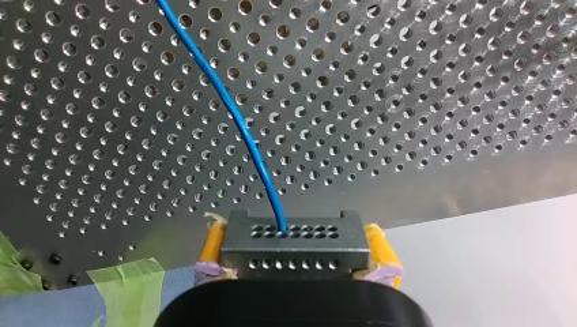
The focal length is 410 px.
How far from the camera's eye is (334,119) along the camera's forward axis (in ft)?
1.023

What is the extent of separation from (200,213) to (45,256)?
0.156 meters

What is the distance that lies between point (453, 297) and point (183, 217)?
305 millimetres

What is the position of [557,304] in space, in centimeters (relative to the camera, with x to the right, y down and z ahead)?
(30.6, 14.8, 47.0)

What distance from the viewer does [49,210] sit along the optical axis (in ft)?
1.153

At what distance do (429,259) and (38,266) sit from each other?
1.243ft

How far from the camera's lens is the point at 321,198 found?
0.357 meters

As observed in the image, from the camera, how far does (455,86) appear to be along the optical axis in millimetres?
301

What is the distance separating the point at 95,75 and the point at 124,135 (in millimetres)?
49

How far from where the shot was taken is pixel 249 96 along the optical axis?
0.977 ft

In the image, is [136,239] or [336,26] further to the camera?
[136,239]

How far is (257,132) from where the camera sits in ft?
1.037

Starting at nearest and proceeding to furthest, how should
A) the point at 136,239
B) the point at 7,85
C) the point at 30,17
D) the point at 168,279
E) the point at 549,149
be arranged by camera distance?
1. the point at 30,17
2. the point at 7,85
3. the point at 549,149
4. the point at 136,239
5. the point at 168,279

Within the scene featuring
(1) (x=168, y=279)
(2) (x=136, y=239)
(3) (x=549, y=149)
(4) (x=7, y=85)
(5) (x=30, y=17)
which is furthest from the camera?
(1) (x=168, y=279)

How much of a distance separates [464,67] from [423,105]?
0.037m

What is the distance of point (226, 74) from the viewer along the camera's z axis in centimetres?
28.7

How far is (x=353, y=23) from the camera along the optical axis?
0.271 metres

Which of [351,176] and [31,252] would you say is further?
[31,252]

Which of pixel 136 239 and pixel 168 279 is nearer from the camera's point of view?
pixel 136 239

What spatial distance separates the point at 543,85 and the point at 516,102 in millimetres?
22

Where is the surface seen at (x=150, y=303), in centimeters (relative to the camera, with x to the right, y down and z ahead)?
(-13.7, 12.5, 40.2)

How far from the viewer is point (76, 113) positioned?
0.300 metres

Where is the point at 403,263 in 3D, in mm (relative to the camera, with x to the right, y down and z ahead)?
(114, 89, 414)
